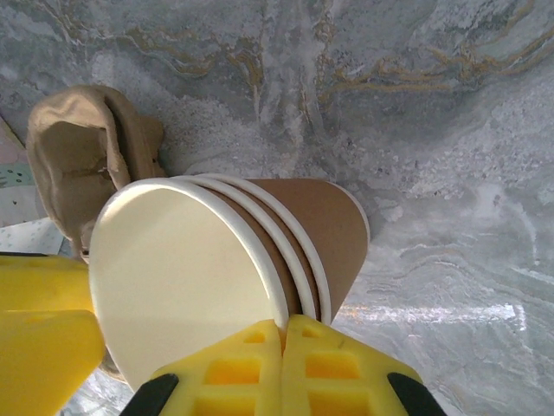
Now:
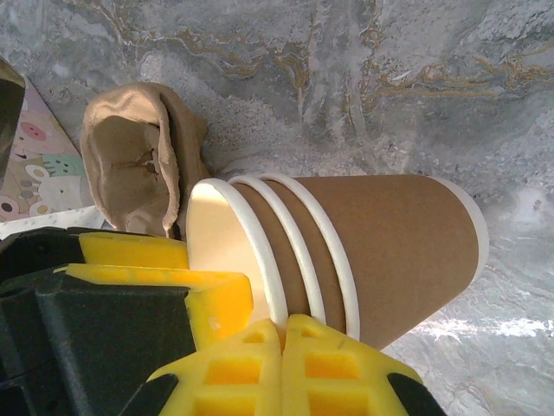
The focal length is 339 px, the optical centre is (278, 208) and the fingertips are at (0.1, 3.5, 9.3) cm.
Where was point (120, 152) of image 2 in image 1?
[72, 159]
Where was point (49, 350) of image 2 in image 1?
out of view
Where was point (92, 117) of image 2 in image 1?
[37, 123]
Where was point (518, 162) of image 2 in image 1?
[477, 157]
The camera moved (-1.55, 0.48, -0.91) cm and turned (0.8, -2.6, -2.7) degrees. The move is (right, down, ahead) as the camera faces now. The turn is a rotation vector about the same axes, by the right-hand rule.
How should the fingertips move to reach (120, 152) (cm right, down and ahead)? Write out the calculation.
Match in image 1: (72, 159)
Lens distortion: small
Corrected for the turn = (72, 159) rotated by (-0.8, 2.6, 2.7) degrees = (95, 156)
Disparity in x = 95 − 120 = -25 px
Pixels from centre = 95 − 278 = -183 px
Depth = (focal length × move right − pixels from centre × move ahead) / disparity = (339 × (-1.55) − (-183) × (-0.91)) / (-25) = (-525.45 − 166.53) / (-25) = -691.98 / (-25) = 27.7 cm
Right of the camera = (x − centre x) × depth / focal length = (120 − 278) × 27.7 / 339 = -12.9 cm
Down from the camera = (y − centre y) × depth / focal length = (152 − 208) × 27.7 / 339 = -4.6 cm
Offset = (right, down, depth) − fingertips = (-12.9, -4.6, 27.7) − (0.1, 3.5, 9.3) = (-13.0, -8.1, 18.4) cm
Between the fingers? no
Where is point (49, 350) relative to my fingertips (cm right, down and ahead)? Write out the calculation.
Match in image 1: out of view, so can't triangulate
Depth ≈ 8.7 cm
Right of the camera = (x − centre x) × depth / focal length = (49 − 278) × 8.7 / 339 = -5.9 cm
Down from the camera = (y − centre y) × depth / focal length = (350 − 208) × 8.7 / 339 = 3.6 cm
Offset = (right, down, depth) − fingertips = (-5.9, 3.6, 8.7) − (0.1, 3.5, 9.3) = (-6.0, 0.1, -0.6) cm
Between the fingers? no
